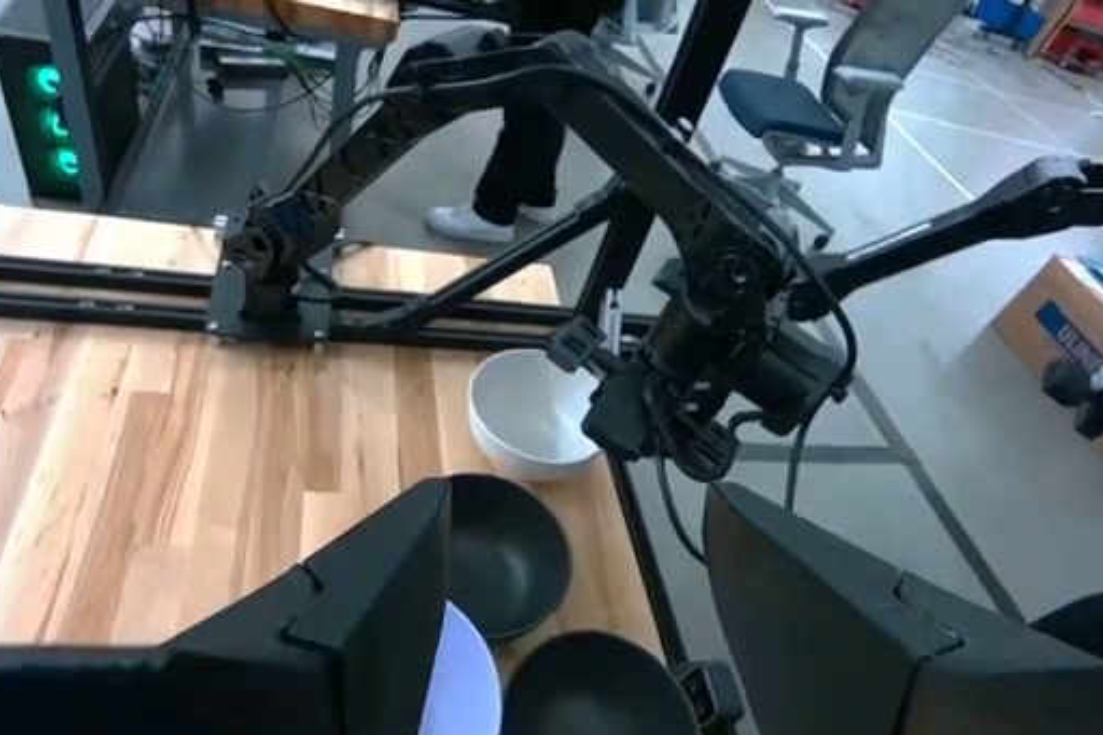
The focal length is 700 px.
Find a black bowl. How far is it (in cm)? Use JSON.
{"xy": [509, 546], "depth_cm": 62.8}
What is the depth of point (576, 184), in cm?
283.8
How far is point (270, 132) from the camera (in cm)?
261.4
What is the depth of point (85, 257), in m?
0.774
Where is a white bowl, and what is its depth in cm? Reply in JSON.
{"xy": [528, 399], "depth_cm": 74.5}
